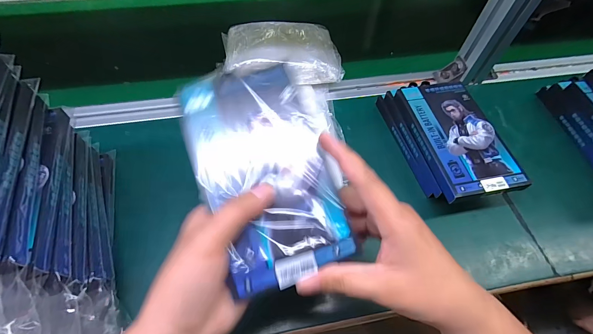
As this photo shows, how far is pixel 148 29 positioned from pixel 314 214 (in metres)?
0.732

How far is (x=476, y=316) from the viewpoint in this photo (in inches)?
7.81

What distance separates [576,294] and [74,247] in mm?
1246

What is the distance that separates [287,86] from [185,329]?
18.5cm

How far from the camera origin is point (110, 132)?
15.30 inches

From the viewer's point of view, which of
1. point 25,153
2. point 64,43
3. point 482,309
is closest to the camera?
point 482,309

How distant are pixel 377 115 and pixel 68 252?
0.395 metres

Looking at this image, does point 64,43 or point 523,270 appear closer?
point 523,270

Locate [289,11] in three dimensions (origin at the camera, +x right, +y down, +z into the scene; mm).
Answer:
(-21, -464, 881)

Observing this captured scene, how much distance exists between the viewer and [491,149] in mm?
350

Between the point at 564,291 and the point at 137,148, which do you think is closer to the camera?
the point at 137,148

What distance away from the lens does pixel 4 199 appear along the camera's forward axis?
214 mm

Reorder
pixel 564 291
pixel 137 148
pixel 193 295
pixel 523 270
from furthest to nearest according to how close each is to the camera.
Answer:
1. pixel 564 291
2. pixel 137 148
3. pixel 523 270
4. pixel 193 295

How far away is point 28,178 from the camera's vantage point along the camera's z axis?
0.790 ft

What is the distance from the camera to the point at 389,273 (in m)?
0.197

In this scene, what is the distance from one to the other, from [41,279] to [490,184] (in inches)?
16.75

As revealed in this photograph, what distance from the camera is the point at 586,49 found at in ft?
2.329

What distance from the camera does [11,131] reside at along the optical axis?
0.785ft

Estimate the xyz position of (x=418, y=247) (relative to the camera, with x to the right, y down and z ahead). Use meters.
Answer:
(0.080, 0.053, 0.192)

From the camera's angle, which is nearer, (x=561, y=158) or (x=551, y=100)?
(x=561, y=158)

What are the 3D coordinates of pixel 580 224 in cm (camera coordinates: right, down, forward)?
(35.2, 7.1, 36.5)

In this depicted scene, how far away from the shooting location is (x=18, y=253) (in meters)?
0.209

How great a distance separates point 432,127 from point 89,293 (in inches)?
15.67
